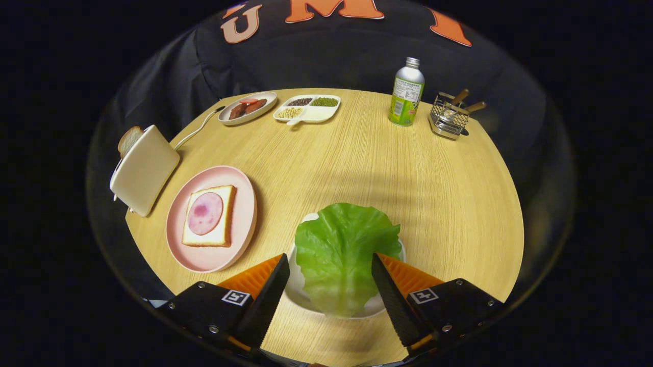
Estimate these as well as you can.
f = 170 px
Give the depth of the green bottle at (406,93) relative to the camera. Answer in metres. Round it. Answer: Somewhere near 0.25 m.
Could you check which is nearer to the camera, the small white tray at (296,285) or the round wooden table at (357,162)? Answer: The small white tray, it seems.
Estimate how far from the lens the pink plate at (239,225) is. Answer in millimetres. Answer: 215 mm, roughly.
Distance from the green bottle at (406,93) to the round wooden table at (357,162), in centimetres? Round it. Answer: Somewhere around 20 cm.
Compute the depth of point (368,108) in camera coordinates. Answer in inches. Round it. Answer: Roughly 15 in.
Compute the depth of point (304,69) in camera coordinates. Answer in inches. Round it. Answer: Roughly 20 in from the viewpoint.
